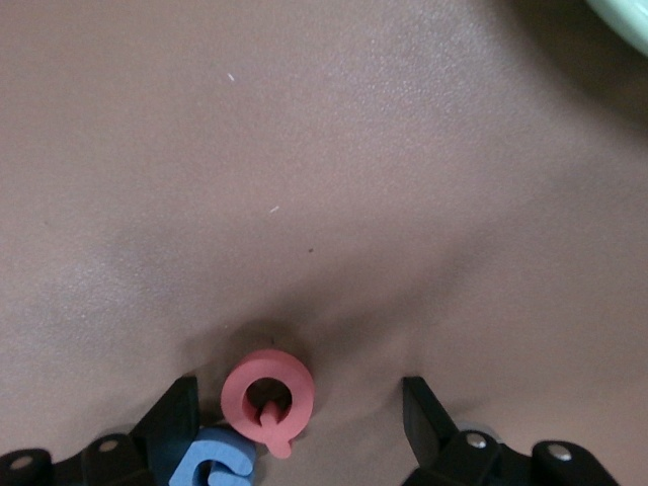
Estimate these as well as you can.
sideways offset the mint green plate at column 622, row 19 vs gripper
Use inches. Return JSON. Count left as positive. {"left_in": -3.3}
